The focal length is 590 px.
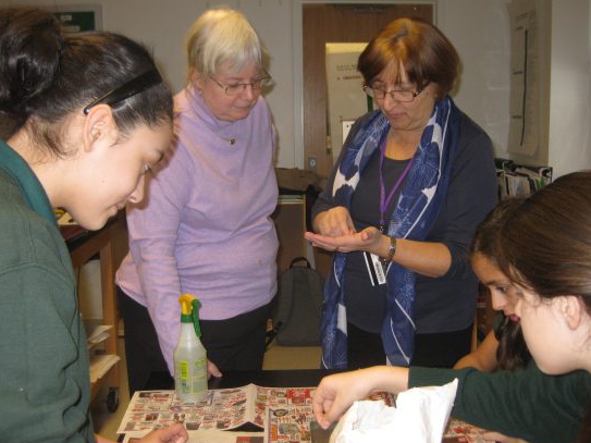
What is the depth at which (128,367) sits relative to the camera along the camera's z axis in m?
1.59

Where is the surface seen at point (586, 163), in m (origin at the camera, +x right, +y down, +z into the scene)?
(1.53, -0.30, 3.09)

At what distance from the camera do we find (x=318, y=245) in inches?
62.4

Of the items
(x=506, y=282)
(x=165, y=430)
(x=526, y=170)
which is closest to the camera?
(x=165, y=430)

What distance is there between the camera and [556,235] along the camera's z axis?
2.59 ft

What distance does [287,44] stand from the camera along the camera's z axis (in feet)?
13.8

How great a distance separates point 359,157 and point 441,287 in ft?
1.50

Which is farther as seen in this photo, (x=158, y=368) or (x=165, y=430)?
(x=158, y=368)

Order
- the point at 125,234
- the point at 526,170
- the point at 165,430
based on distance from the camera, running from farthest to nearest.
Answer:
1. the point at 125,234
2. the point at 526,170
3. the point at 165,430

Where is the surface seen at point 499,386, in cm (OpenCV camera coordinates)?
(38, 31, 111)

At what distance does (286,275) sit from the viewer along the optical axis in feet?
12.6

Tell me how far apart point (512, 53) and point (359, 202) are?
2.88 metres

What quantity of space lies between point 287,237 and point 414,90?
101 inches

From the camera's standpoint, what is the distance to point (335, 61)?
423 centimetres

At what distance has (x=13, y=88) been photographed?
728 mm

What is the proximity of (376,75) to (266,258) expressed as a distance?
1.92 ft

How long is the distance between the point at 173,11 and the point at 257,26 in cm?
58

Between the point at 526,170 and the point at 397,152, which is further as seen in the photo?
the point at 526,170

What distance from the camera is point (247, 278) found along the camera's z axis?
5.06ft

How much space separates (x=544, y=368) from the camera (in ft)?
2.92

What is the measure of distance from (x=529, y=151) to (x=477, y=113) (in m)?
0.76

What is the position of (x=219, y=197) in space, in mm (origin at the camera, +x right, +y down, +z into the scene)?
(-188, -59, 1470)
